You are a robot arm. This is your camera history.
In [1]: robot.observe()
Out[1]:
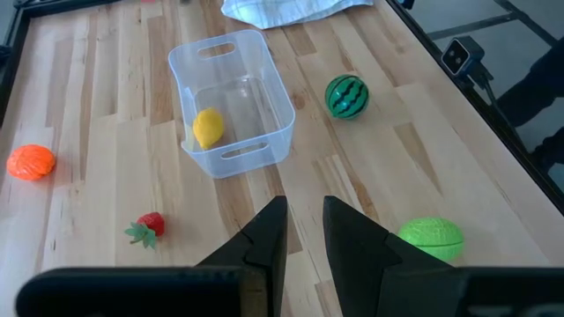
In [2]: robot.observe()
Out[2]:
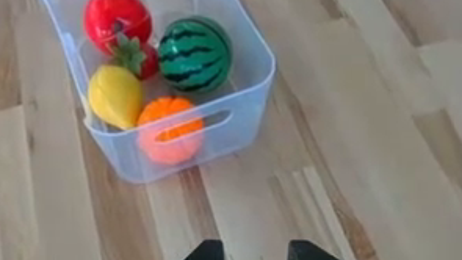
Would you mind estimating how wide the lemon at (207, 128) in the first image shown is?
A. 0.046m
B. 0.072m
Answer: A
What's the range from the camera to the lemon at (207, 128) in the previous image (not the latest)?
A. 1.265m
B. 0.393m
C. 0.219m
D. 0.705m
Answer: B
